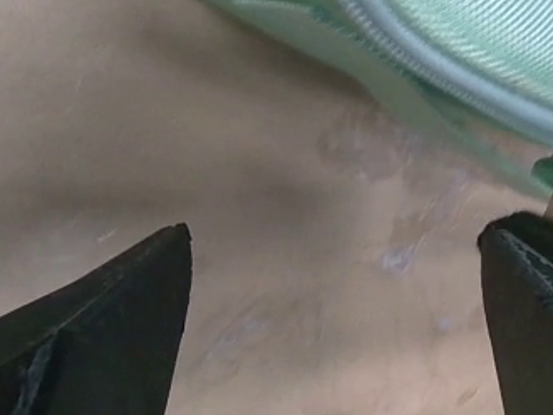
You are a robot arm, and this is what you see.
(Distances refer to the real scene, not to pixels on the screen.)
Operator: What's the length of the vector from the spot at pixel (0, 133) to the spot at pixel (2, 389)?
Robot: 10.6 centimeters
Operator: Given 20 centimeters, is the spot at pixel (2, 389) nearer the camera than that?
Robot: yes
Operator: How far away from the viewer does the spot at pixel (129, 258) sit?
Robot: 12.9 centimeters
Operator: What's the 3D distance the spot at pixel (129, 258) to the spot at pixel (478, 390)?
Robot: 23.2 centimeters
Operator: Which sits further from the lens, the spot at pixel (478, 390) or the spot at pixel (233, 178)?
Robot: the spot at pixel (478, 390)
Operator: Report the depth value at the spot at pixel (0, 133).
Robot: 17.0 centimeters
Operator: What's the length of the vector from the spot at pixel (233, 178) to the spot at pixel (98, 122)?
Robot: 4.5 centimeters
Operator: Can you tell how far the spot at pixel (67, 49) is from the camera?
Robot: 17.1 centimeters
